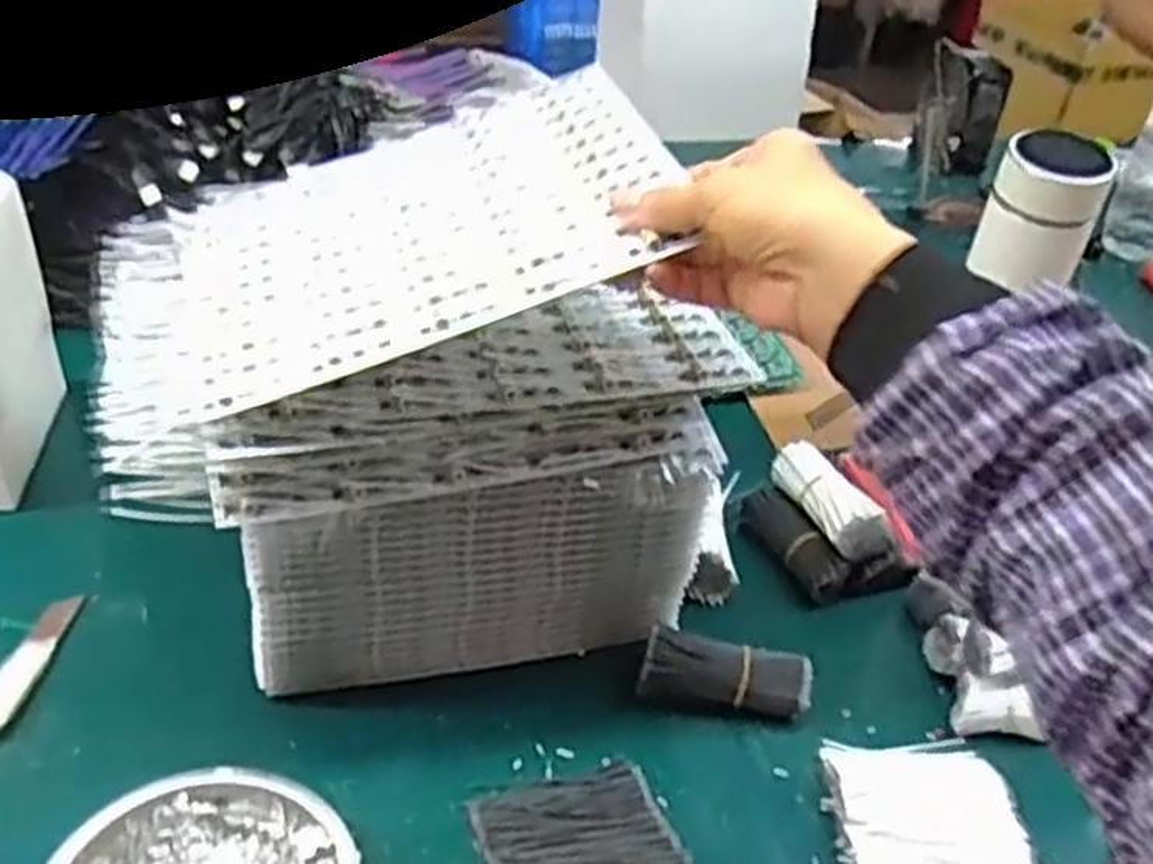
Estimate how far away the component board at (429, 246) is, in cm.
49.8
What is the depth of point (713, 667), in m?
0.558
